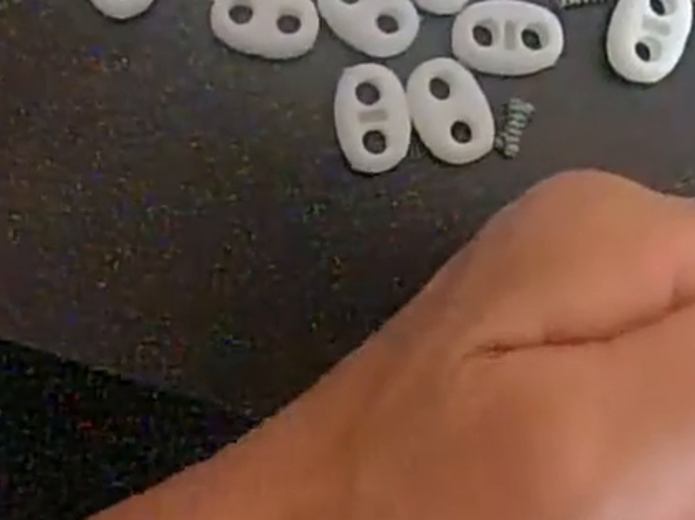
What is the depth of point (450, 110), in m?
0.202
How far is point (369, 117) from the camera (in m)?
0.202
